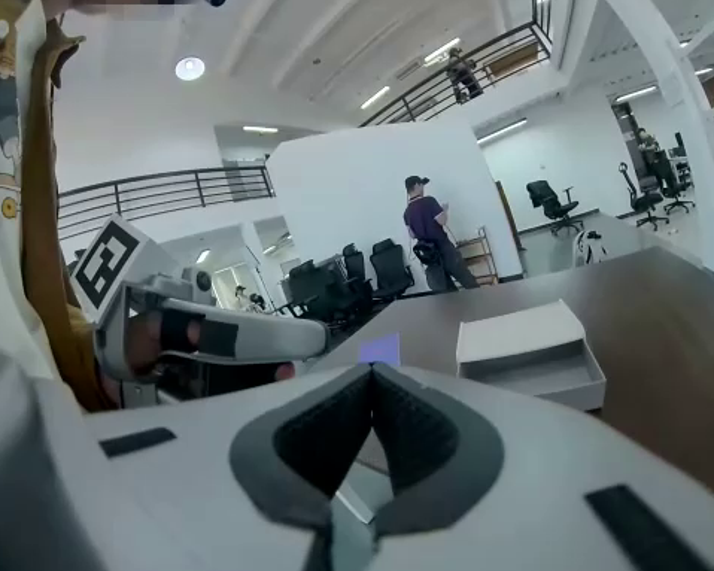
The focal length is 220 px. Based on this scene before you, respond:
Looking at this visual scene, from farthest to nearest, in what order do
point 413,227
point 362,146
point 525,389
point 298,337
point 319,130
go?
1. point 319,130
2. point 362,146
3. point 413,227
4. point 525,389
5. point 298,337

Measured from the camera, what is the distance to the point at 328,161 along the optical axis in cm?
363.9

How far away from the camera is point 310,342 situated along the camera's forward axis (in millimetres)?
153

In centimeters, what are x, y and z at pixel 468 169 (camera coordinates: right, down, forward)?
(141.0, -144.9, 239.6)

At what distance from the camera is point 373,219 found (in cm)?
351.9

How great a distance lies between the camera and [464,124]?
220.2 cm

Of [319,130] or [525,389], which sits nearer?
[525,389]

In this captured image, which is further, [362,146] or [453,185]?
[362,146]

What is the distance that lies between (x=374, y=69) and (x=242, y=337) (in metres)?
8.624

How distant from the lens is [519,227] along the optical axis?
4476 millimetres

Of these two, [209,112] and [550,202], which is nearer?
[550,202]

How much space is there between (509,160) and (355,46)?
204.52 inches

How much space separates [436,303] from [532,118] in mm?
5549

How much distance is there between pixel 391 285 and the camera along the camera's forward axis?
332.2 centimetres

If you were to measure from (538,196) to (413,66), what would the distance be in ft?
18.937

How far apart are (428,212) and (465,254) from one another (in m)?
0.942

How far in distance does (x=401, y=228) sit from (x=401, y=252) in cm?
36.9

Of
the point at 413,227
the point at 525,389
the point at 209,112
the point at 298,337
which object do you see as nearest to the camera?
the point at 298,337

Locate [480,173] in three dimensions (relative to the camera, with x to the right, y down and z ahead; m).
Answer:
(1.538, -1.368, 2.335)

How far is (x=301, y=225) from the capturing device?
4.636m

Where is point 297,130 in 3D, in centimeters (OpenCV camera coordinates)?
(-195.1, -477.7, 595.4)

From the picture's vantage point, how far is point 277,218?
4964mm

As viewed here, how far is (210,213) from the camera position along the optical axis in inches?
151.08
